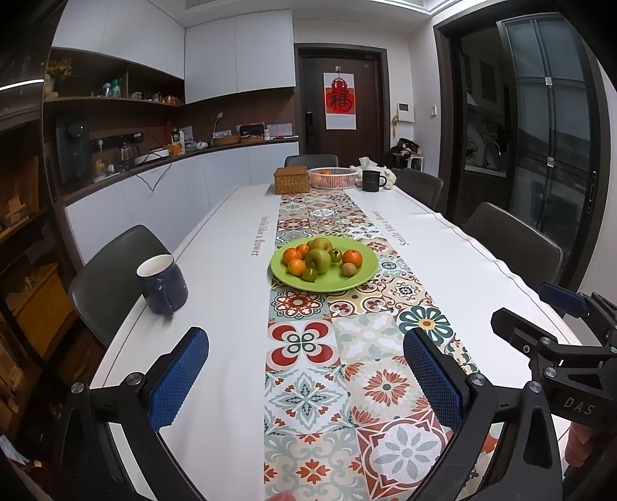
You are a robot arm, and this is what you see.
Guess how far pixel [270, 221] is from the lens.
1) 1230 millimetres
2) 753 millimetres
3) 461 millimetres
4) 282 millimetres
2
Depth of pixel [127, 345] from the viewer?
1) 187 millimetres
2) 114 millimetres
3) 70 millimetres
4) 306 millimetres
4
Depth difference? pixel [208, 134] vs. pixel [289, 63].
1) 503 millimetres
2) 129 millimetres
3) 255 millimetres
1
Range to pixel [375, 171]?
1) 1650 millimetres
2) 424 millimetres
3) 667 millimetres
4) 1049 millimetres
4
